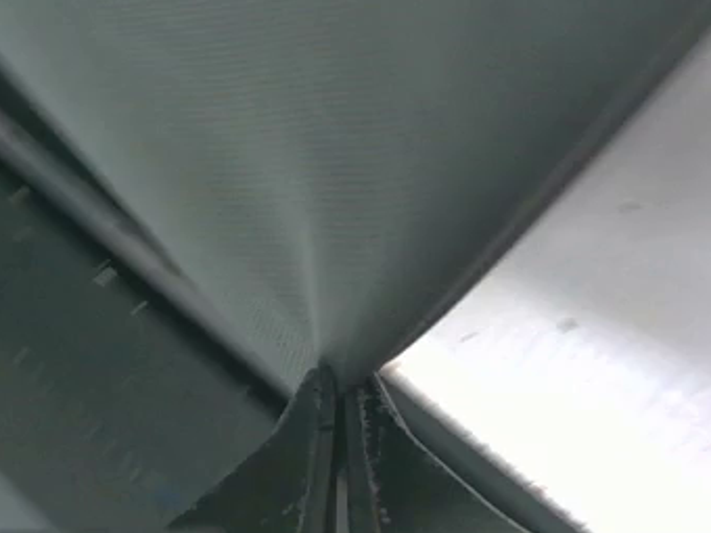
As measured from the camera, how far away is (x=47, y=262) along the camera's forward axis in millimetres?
253

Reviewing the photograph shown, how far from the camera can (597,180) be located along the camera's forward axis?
0.157m

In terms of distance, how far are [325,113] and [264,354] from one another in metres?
0.073

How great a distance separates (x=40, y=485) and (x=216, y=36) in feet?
0.644

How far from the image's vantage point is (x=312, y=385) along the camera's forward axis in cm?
13.1

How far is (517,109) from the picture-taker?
157mm

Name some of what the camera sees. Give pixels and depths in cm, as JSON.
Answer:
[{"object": "cloth", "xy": [308, 49], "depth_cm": 17.5}]

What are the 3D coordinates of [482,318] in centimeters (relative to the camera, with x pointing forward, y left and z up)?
(18.4, -2.8, -1.2)

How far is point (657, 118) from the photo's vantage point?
0.483 ft

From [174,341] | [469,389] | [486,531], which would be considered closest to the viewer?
[486,531]

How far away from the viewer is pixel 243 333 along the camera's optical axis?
0.727 ft

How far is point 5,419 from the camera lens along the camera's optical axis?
29.7 cm

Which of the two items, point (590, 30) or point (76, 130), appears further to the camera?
point (76, 130)

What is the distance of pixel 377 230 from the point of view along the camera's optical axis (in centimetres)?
17.8

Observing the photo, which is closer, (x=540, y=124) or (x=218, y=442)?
(x=540, y=124)

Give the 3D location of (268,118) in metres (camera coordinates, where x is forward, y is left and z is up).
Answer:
(0.186, 0.020, 0.034)

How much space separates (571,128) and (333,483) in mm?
91

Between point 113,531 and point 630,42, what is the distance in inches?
9.21
